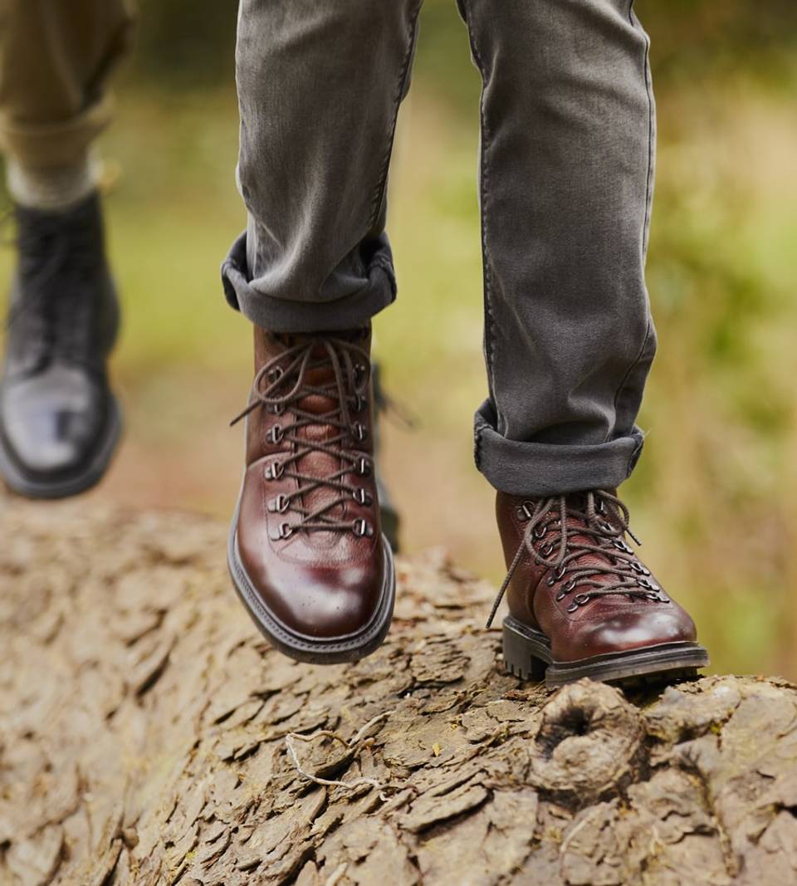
How far away does the rolled-up jean cuff at (305, 309) sit from the point where this was shot, in cm? Use a full sentence.
Looking through the camera, the rolled-up jean cuff at (305, 309) is about 110.0 cm away.
How long would a straight line from the grey sock at (51, 183) to the leather hiking boot at (313, 501) be, in cm? Reply in plain English.
Straight-line distance, the grey sock at (51, 183) to the leather hiking boot at (313, 501): 67.3 cm.
what is the distance from camera to the spot at (305, 694) minus the distance to the spot at (589, 58)
Answer in cm. Use a full sentence.
The spot at (305, 694) is farther from the camera than the spot at (589, 58) by 21.5 cm.
Say which is more distant from the camera: the leather hiking boot at (313, 501) or the grey sock. Use a full sentence.
Out of the leather hiking boot at (313, 501) and the grey sock, the one further from the camera is the grey sock.
I'm trying to tell which is farther from the camera, the spot at (51, 364) or the spot at (600, 318). Use a full sentence.
In this photo, of the spot at (51, 364) and the spot at (600, 318), the more distant one is the spot at (51, 364).
